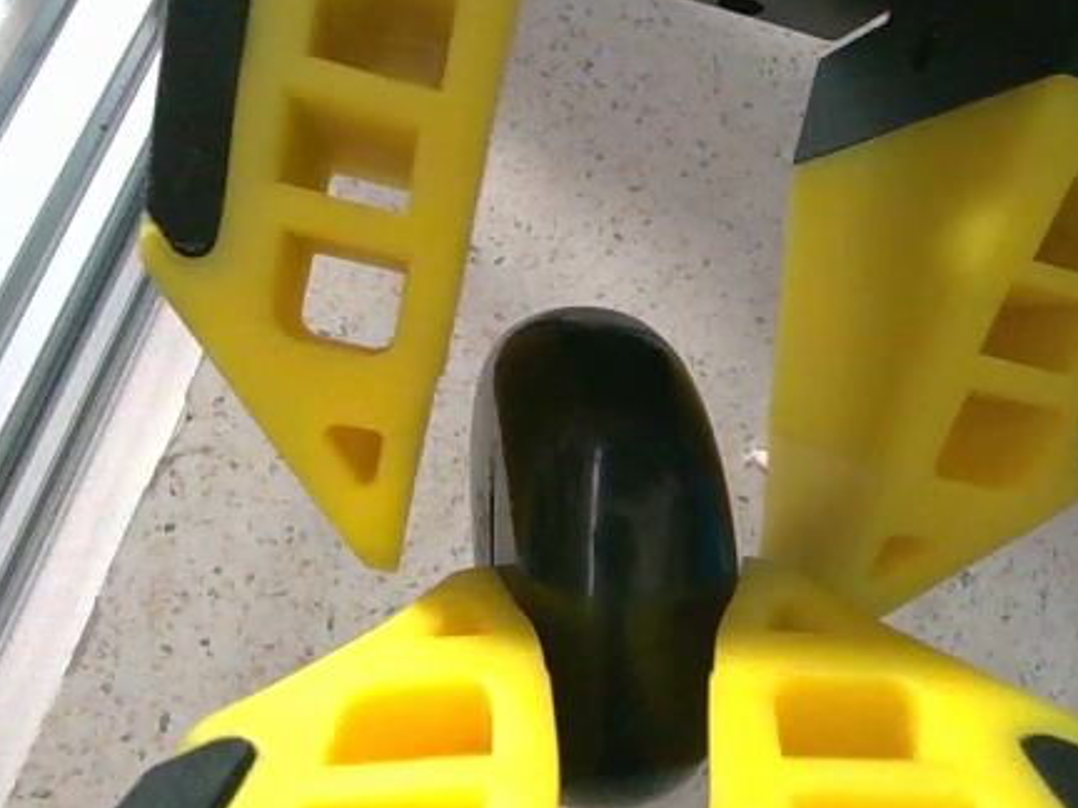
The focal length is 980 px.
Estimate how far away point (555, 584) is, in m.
0.081
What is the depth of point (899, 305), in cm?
9.6
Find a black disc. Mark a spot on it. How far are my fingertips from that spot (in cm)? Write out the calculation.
Where the fingertips would meet: pixel (632, 629), depth ≈ 9.3 cm
Black disc: pixel (595, 482), depth ≈ 8.4 cm
Forward = object depth - fingertip depth = 8.4 - 9.3 = -0.9 cm
Right of the fingertips ≈ -0.3 cm
Down from the fingertips ≈ -1.6 cm
Total distance = √(forward² + right² + down²) = √((-0.9)² + (-0.3)² + (-1.6)²) = 1.9 cm
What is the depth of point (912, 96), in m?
0.106
